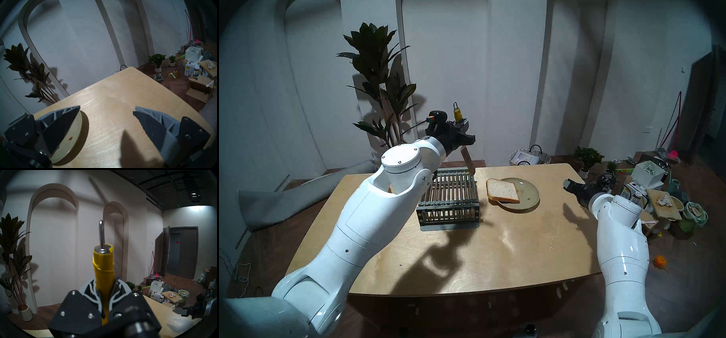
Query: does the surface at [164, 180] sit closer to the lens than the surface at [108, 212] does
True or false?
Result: false
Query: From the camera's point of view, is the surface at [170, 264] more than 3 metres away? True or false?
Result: true
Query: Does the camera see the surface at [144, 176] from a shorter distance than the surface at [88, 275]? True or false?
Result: false
